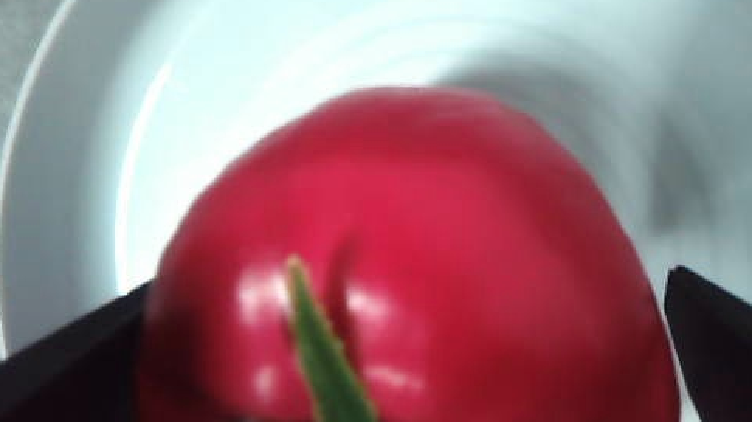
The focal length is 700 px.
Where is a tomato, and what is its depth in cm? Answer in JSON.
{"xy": [413, 266], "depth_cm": 7.7}
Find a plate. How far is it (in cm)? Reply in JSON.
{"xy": [70, 141], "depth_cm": 15.1}
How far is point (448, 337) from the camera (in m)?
0.075
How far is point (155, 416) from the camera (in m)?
0.085
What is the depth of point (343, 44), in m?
0.147
